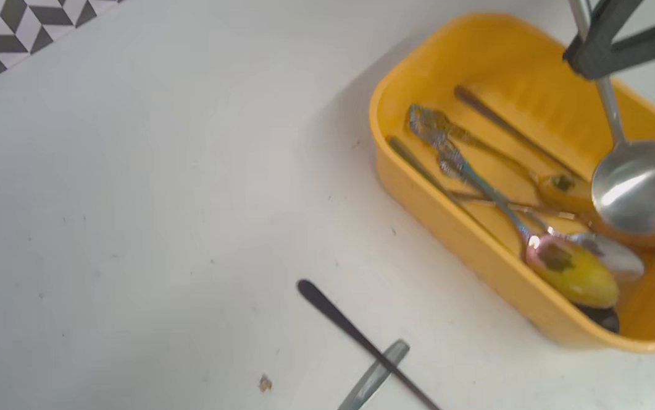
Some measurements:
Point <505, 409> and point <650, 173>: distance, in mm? Close to 166 millimetres.
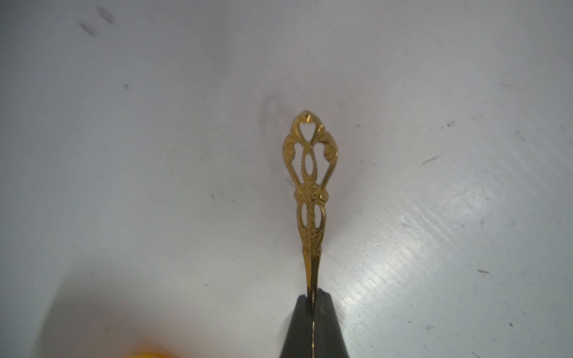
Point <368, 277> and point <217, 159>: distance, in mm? Close to 105 millimetres.
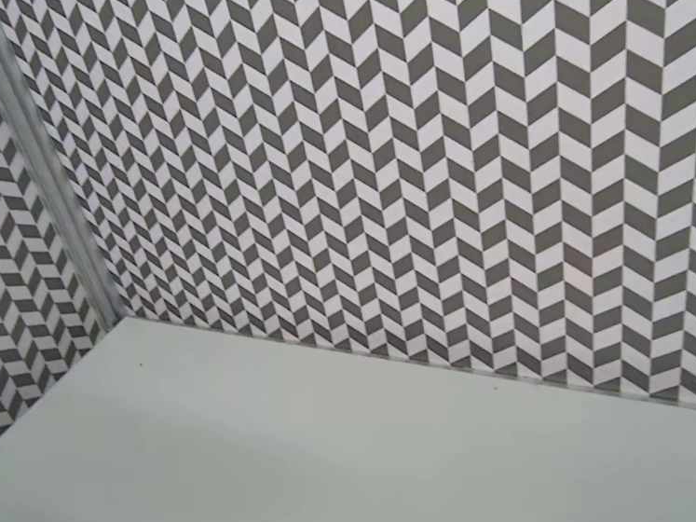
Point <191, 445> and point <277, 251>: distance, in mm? Close to 218 millimetres.
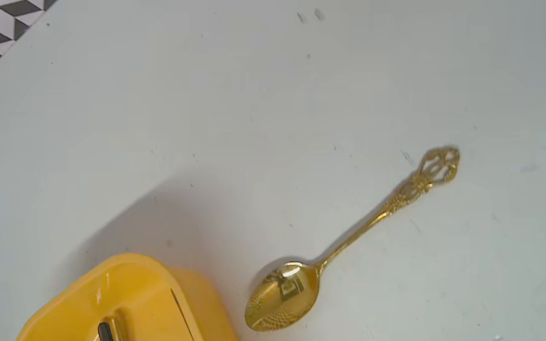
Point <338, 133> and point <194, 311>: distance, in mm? Close to 147 millimetres.
